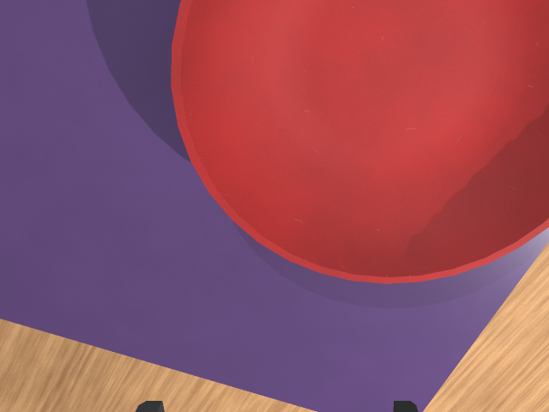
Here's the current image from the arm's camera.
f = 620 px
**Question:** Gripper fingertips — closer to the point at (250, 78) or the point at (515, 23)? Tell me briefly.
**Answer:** closer: the point at (250, 78)

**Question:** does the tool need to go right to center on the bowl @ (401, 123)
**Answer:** Yes.

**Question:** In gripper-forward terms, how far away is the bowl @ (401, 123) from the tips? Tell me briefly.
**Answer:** About 148 millimeters.

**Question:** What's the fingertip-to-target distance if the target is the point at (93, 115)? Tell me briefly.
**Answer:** 168 millimeters in a straight line.

